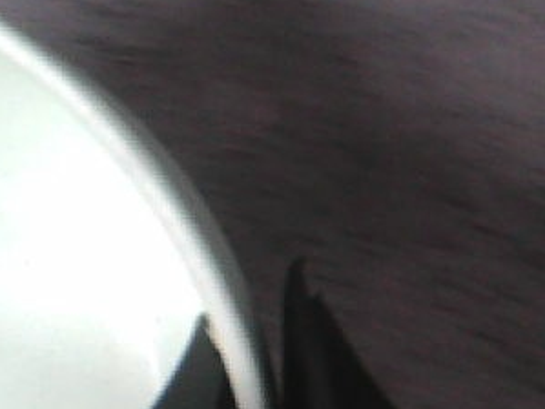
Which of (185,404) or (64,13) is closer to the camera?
(185,404)

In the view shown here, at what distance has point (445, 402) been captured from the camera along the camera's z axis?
185 millimetres

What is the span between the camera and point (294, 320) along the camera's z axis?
11.0cm

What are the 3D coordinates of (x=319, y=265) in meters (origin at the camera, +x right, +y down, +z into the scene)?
(0.010, 0.013, 0.189)

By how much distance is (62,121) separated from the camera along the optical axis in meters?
0.133

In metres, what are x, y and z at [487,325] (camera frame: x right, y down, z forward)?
(0.043, 0.024, 0.184)

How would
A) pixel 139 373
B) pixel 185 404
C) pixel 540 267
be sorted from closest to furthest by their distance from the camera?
pixel 185 404, pixel 139 373, pixel 540 267

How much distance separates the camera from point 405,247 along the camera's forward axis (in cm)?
18.6

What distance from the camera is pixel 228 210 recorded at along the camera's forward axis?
0.192m

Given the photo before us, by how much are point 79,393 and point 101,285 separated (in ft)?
0.059

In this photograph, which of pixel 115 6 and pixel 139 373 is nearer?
pixel 139 373

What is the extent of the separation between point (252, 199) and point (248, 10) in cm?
4.1

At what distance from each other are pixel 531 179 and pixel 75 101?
0.337 feet

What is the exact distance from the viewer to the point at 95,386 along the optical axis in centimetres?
14.5

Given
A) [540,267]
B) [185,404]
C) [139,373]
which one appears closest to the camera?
[185,404]

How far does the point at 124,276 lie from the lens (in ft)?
0.459

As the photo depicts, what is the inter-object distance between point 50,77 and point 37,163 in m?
0.025

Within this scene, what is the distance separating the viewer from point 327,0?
18.9 centimetres

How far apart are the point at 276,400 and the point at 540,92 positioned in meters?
0.108

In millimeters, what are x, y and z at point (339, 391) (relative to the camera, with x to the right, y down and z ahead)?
(7, 19, 92)

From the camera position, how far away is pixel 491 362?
0.184 m

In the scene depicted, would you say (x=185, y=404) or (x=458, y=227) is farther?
(x=458, y=227)
